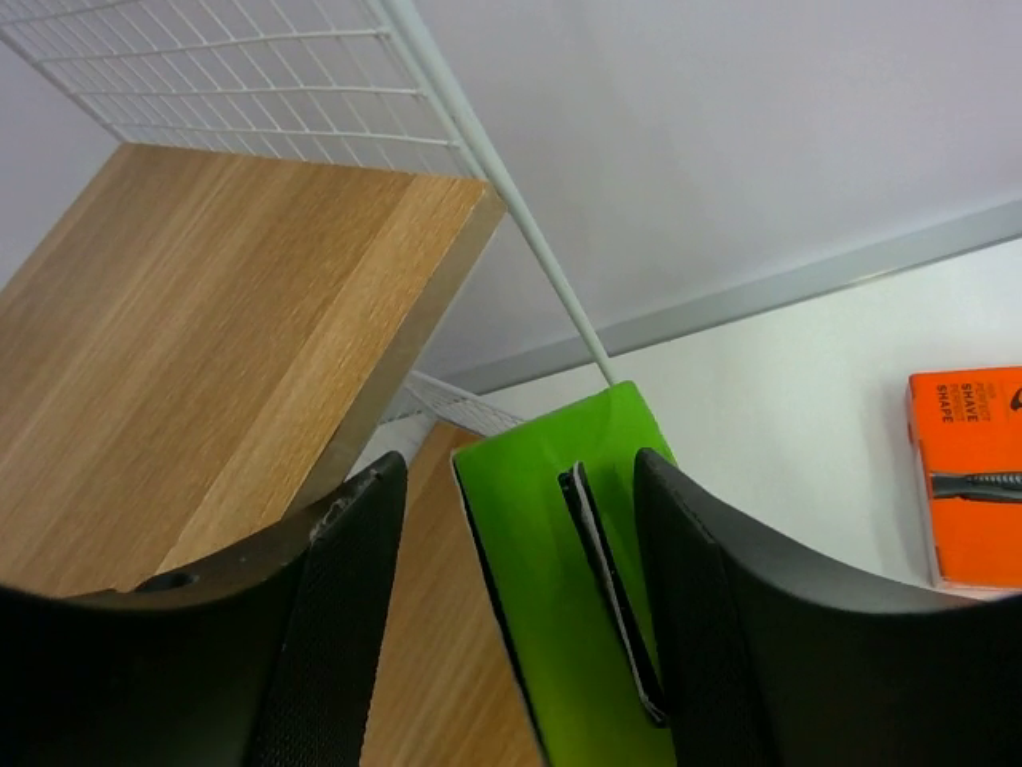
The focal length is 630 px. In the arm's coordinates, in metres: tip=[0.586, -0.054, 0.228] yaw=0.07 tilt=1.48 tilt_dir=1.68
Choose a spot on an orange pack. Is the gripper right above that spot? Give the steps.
Orange pack: at (963, 411)
Where the gripper would land: (521, 472)
Offset right in the image ~ 0.144 m
Offset up in the image ~ 0.079 m
Image right, in the arm's axes = (cos(yaw), sin(yaw)) = (cos(0.07), sin(0.07)) = (0.998, 0.070)
Image up, in the arm's axes = (-sin(yaw), cos(yaw)) = (-0.070, 0.998)
Move = offset right * image right + offset up * image up = 0.144 * (0.998, 0.070) + 0.079 * (-0.070, 0.998) = (0.138, 0.089) m
New position = tip + move = (0.586, -0.054) + (0.138, 0.089) = (0.724, 0.035) m
Length of the move = sqrt(0.138**2 + 0.089**2) = 0.164 m
Lined up (within 0.02 m)? 0.164 >= 0.02, so no
